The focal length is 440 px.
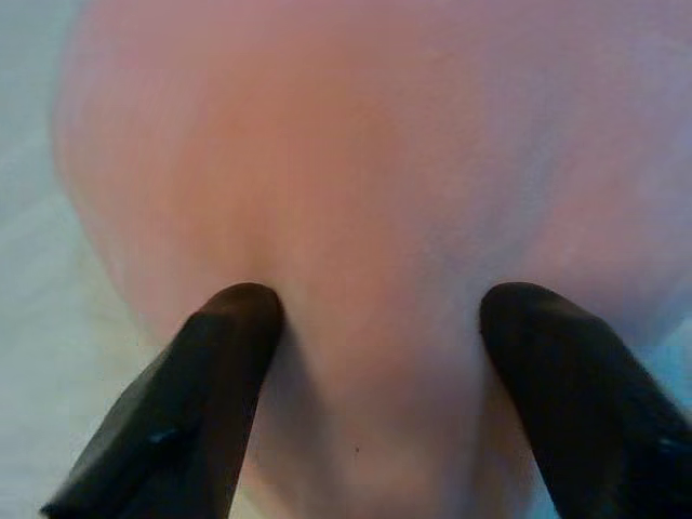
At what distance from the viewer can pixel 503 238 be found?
92 mm

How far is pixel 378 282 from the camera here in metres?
0.090

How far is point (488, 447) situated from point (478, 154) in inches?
2.39

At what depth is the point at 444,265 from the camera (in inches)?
3.56

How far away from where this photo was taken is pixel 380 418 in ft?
0.308

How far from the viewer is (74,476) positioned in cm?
6.0

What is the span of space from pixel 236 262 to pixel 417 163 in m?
0.046

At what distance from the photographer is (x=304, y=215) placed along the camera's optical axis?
0.092 m

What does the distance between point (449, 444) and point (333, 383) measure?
0.091 feet

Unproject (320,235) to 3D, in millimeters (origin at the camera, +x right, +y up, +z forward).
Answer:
(-6, 5, 91)

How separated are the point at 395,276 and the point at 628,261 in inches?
2.08

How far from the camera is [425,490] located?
94 millimetres

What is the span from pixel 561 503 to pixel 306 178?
0.074 m

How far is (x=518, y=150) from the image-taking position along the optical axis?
9.0cm

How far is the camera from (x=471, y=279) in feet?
0.301

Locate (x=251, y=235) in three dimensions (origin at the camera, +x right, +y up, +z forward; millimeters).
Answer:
(-22, 6, 97)

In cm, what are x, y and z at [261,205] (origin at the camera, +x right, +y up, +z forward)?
(-1.9, 1.2, 9.4)
